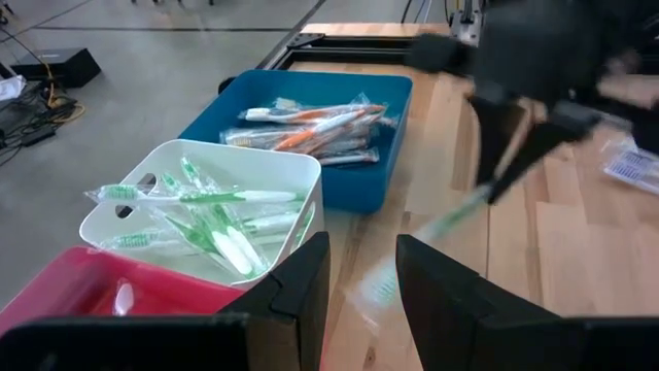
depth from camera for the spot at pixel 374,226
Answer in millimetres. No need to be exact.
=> 353 millimetres
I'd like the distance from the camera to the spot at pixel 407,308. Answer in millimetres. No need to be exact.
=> 94 millimetres
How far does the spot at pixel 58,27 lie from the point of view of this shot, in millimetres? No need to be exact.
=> 3648 millimetres
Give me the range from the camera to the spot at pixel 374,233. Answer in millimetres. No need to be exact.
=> 347 millimetres
